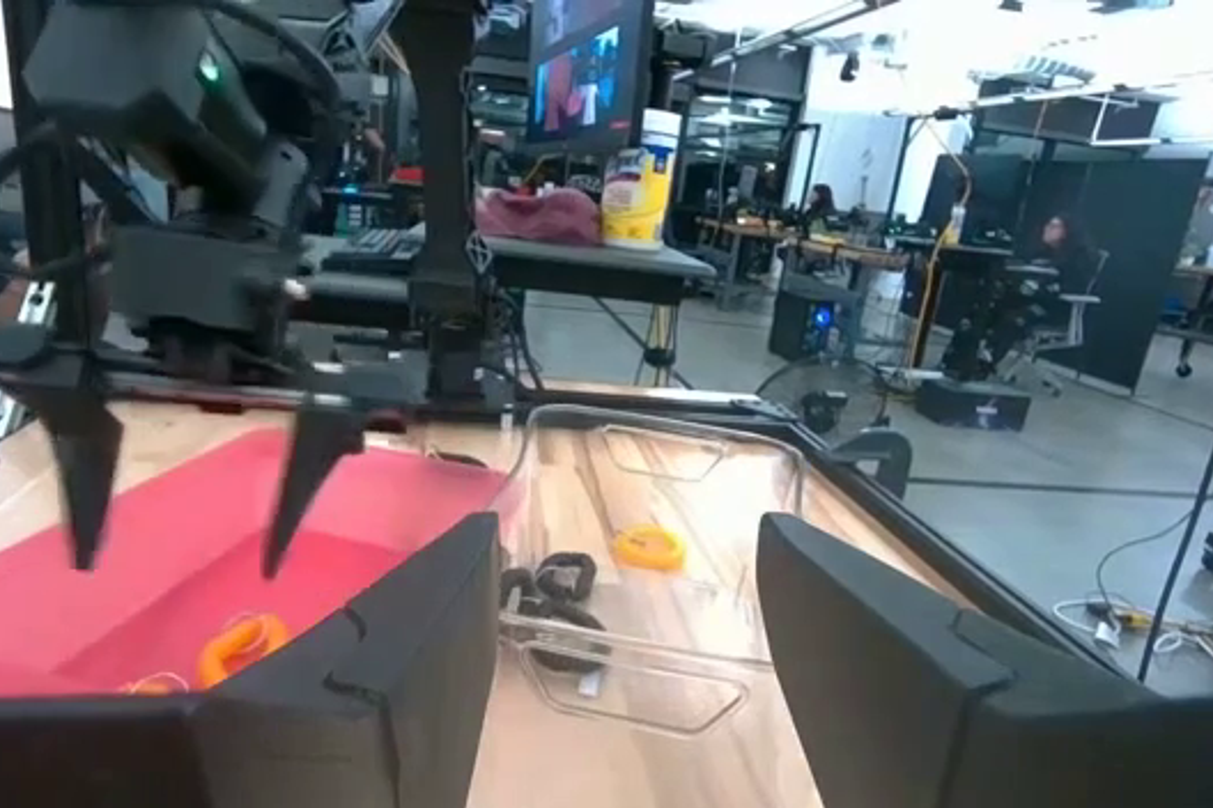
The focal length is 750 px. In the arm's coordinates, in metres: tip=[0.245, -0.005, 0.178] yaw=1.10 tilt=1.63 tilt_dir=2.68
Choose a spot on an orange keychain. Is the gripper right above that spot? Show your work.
Orange keychain: pixel (228, 650)
Spot straight below the gripper: below the image
Gap right in the image ≈ -0.156 m
Gap up in the image ≈ 0.219 m
Image right, in the arm's axes = (cos(yaw), sin(yaw)) = (cos(1.10), sin(1.10)) = (0.454, 0.891)
Image up, in the arm's axes = (-sin(yaw), cos(yaw)) = (-0.891, 0.454)
Move = gap right × image right + gap up × image up = -0.156 × (0.454, 0.891) + 0.219 × (-0.891, 0.454) = (-0.266, -0.040) m
New position = tip + move = (0.245, -0.005) + (-0.266, -0.040) = (-0.021, -0.045) m
Length of the move = √((-0.266)² + (-0.040)²) = 0.269 m
Lined up (within 0.02 m)? 0.269 ≥ 0.02, so no
